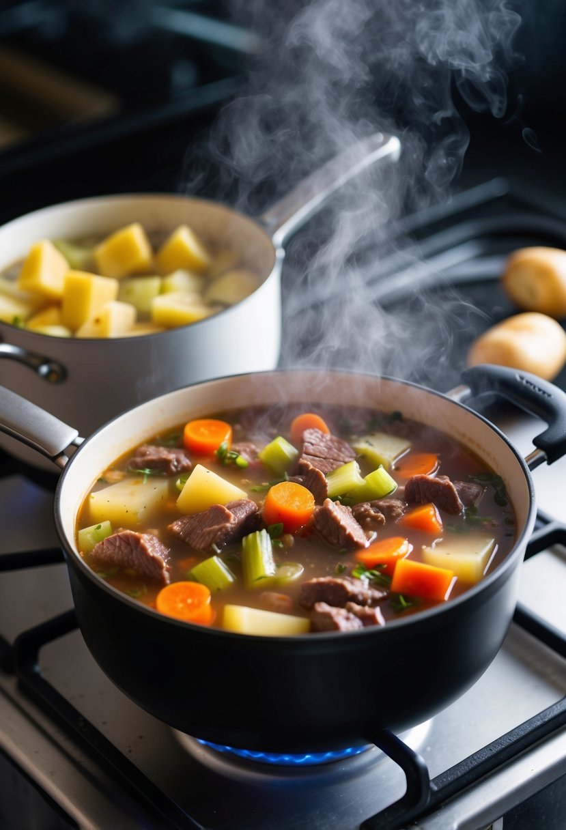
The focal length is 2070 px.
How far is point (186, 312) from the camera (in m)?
1.321
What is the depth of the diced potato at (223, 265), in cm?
139.4
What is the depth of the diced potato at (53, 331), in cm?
131.4
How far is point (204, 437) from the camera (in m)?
1.199
